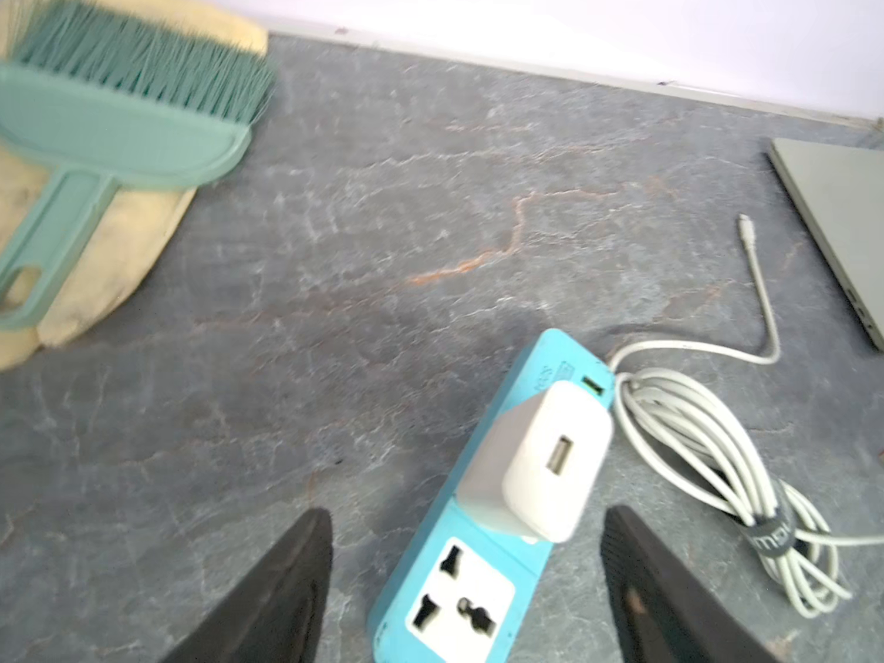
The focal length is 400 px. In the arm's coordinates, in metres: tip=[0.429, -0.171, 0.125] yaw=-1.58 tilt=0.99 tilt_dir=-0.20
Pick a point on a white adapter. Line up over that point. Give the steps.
White adapter: pixel (538, 464)
Going straight down, the gripper lands at: (396, 531)
Offset right in the picture ≈ 0.032 m
Offset up in the picture ≈ 0.016 m
Picture right, in the arm's axes = (cos(yaw), sin(yaw)) = (cos(-1.58), sin(-1.58)) = (-0.009, -1.000)
Picture up, in the arm's axes = (-sin(yaw), cos(yaw)) = (1.000, -0.009)
Move = offset right × picture right + offset up × picture up = 0.032 × (-0.009, -1.000) + 0.016 × (1.000, -0.009) = (0.016, -0.032) m
Target = tip + move = (0.429, -0.171) + (0.016, -0.032) = (0.445, -0.203) m
Length of the move = √(0.016² + (-0.032)²) = 0.036 m
Already lined up (within 0.02 m)? 0.036 ≥ 0.02, so no
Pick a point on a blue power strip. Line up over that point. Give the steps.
Blue power strip: pixel (441, 568)
Going straight down, the gripper lands at: (396, 531)
Offset right in the picture ≈ 0.015 m
Offset up in the picture ≈ -0.013 m
Picture right, in the arm's axes = (cos(yaw), sin(yaw)) = (cos(-1.58), sin(-1.58)) = (-0.009, -1.000)
Picture up, in the arm's axes = (-sin(yaw), cos(yaw)) = (1.000, -0.009)
Move = offset right × picture right + offset up × picture up = 0.015 × (-0.009, -1.000) + (-0.013) × (1.000, -0.009) = (-0.013, -0.015) m
Target = tip + move = (0.429, -0.171) + (-0.013, -0.015) = (0.416, -0.186) m
Length of the move = √((-0.013)² + (-0.015)²) = 0.01985 m
Already lined up (within 0.02 m)? 0.01985 < 0.02, so yes
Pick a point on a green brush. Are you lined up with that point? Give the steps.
Green brush: pixel (117, 117)
Going straight down, the gripper lands at: (396, 531)
Offset right in the picture ≈ -0.166 m
Offset up in the picture ≈ 0.182 m
Picture right, in the arm's axes = (cos(yaw), sin(yaw)) = (cos(-1.58), sin(-1.58)) = (-0.009, -1.000)
Picture up, in the arm's axes = (-sin(yaw), cos(yaw)) = (1.000, -0.009)
Move = offset right × picture right + offset up × picture up = -0.166 × (-0.009, -1.000) + 0.182 × (1.000, -0.009) = (0.183, 0.164) m
Target = tip + move = (0.429, -0.171) + (0.183, 0.164) = (0.612, -0.007) m
Length of the move = √(0.183² + 0.164²) = 0.246 m
Lined up (within 0.02 m)? 0.246 ≥ 0.02, so no
